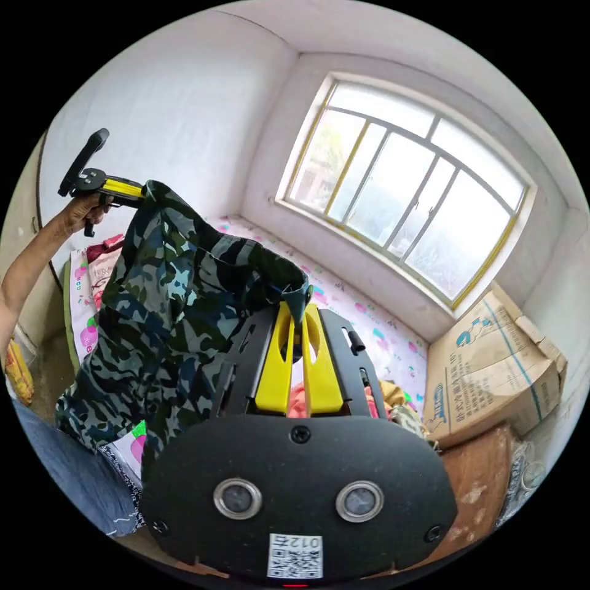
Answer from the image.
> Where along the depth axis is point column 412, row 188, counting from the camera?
Roughly 64.3 in from the viewpoint.
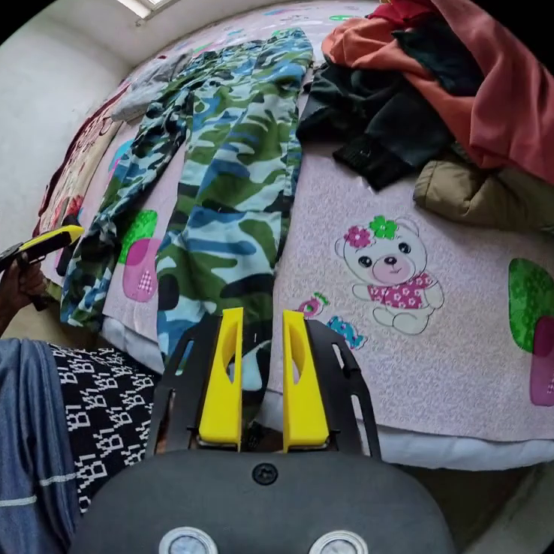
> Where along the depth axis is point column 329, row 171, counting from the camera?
Roughly 14.9 in from the viewpoint.
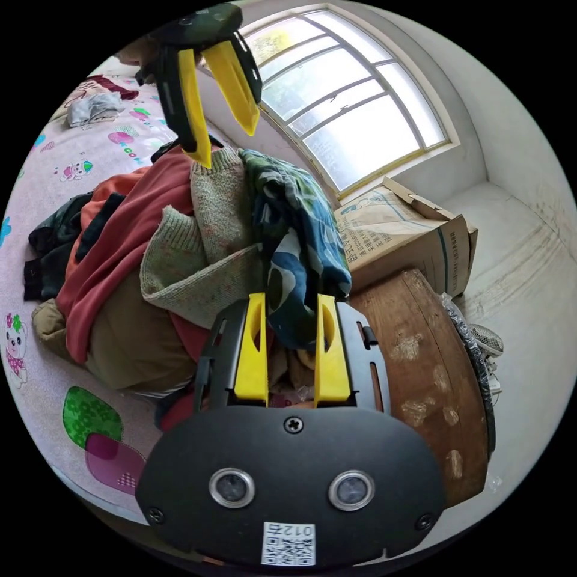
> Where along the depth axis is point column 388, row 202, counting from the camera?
Roughly 56.3 in from the viewpoint.
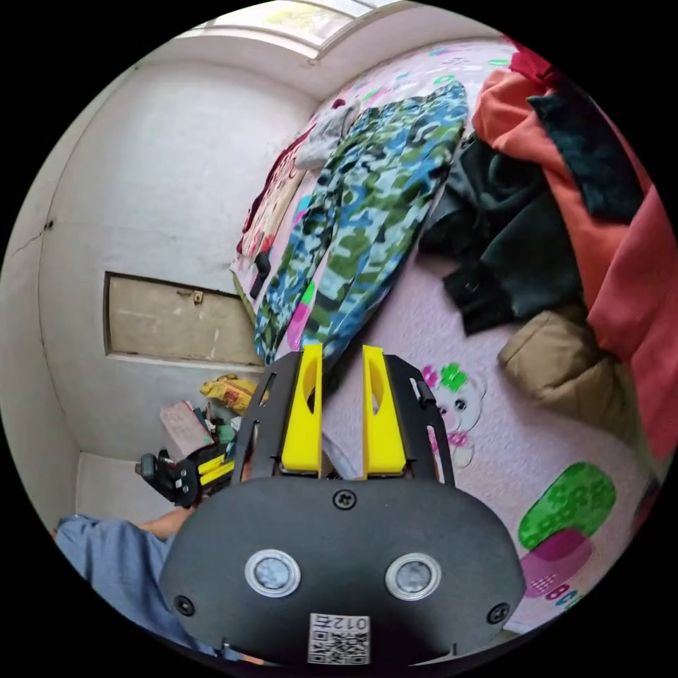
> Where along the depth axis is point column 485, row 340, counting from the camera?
Roughly 9.5 in from the viewpoint.
